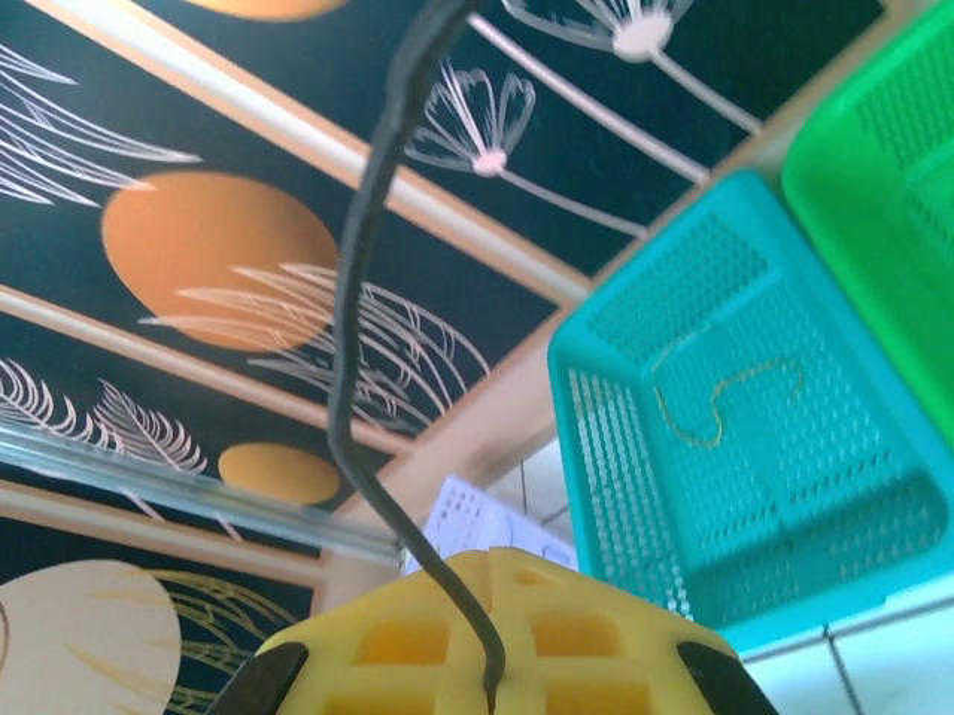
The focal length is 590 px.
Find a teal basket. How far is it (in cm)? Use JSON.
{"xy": [760, 477], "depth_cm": 48.2}
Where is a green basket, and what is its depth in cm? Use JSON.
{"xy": [869, 164], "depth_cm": 46.4}
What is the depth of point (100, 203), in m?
0.524
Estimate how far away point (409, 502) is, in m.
0.936
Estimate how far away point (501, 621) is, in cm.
6.8
